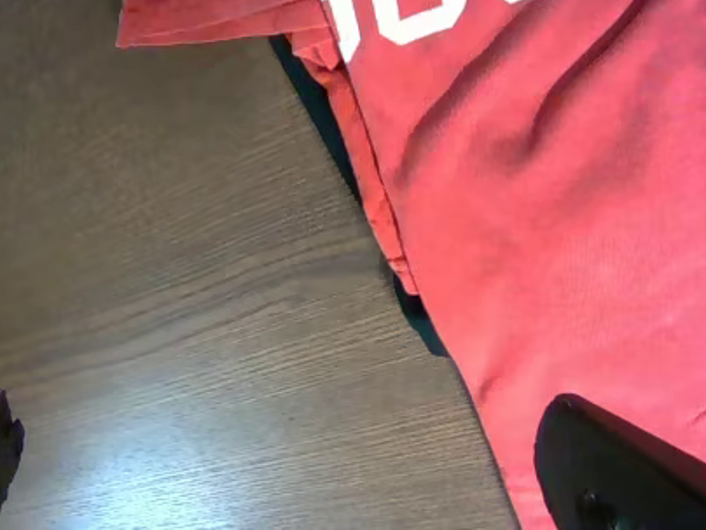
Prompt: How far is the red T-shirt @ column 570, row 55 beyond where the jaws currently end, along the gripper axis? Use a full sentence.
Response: Depth-wise, along the approach, the red T-shirt @ column 570, row 55 lies in front of the fingers by 4 inches.

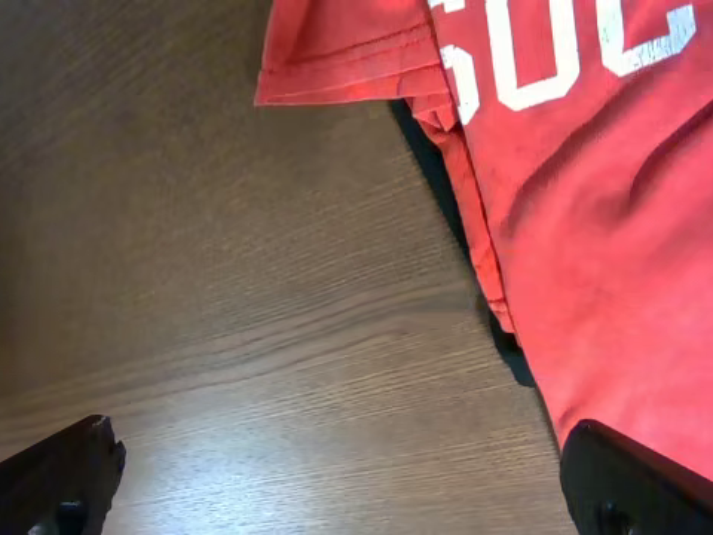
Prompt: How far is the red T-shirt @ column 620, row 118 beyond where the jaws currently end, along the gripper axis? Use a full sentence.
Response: Depth-wise, along the approach, the red T-shirt @ column 620, row 118 lies in front of the fingers by 4 inches.

